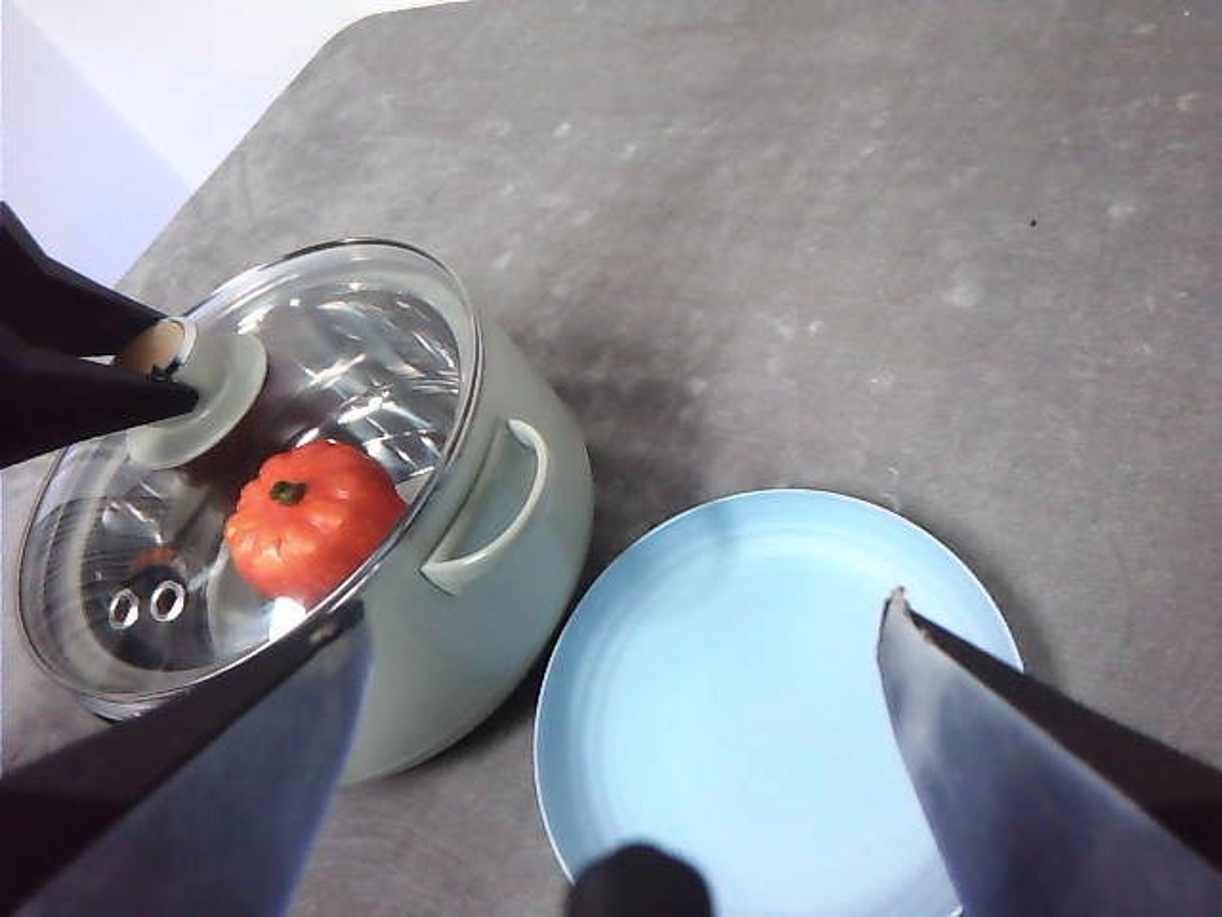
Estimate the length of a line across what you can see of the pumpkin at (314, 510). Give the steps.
Real span ≈ 7.6 cm
Endpoints: (246, 579), (368, 457)
Span in the image = √((368 - 246)² + (579 - 457)²) = 173 px
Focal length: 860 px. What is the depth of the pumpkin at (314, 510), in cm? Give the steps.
Distance = focal length · real span / span in the image = 860 · 7.6 / 173 = 37.8 cm
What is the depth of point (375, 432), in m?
0.492
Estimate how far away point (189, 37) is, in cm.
96.5
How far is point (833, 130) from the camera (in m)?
0.557
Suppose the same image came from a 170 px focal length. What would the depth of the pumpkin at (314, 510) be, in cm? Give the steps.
Distance = focal length · real span / span in the image = 170 · 7.6 / 173 = 7.5 cm
